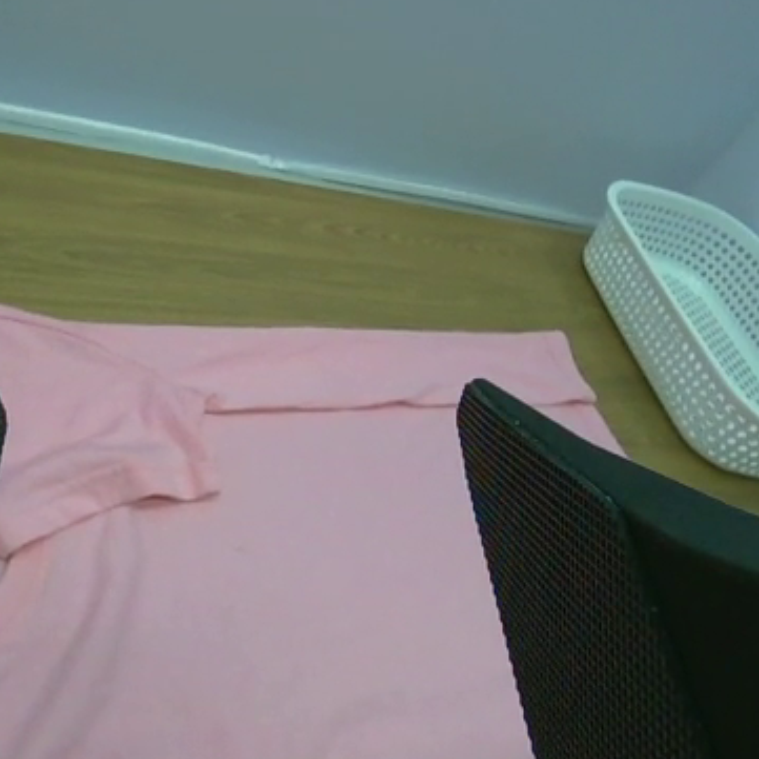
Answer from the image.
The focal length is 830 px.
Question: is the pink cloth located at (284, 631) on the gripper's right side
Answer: yep

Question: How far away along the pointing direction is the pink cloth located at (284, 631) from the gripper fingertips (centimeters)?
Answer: 7.1 cm

